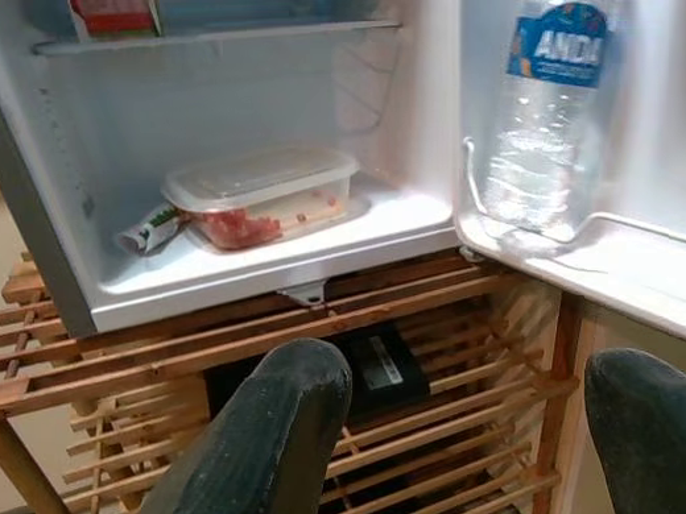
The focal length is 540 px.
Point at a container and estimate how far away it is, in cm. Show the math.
Pixel: (247, 200)
Endpoints: (189, 214), (351, 176)
Apparent size = √((351 − 189)² + (214 − 176)²) = 166 px
True size ≈ 16.8 cm
Depth = focal length × true size / apparent size = 540 × 16.8 / 166 = 54.7 cm
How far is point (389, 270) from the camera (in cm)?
58.6
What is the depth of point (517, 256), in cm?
42.6
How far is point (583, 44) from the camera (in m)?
0.329
